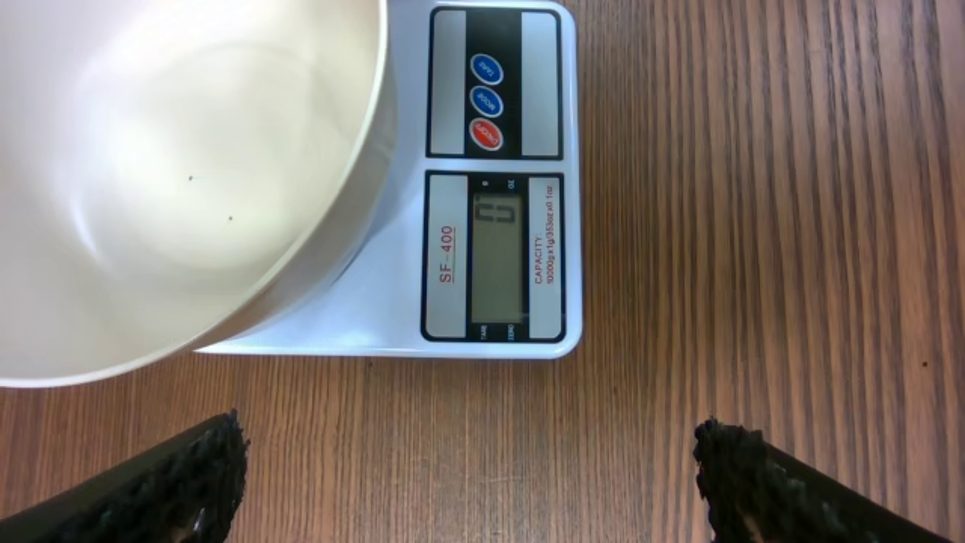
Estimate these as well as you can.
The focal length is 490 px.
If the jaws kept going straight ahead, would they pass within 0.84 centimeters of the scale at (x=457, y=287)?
no

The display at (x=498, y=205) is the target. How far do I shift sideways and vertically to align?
right by 0.6 centimeters; up by 1.0 centimeters

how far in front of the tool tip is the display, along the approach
11.7 centimeters

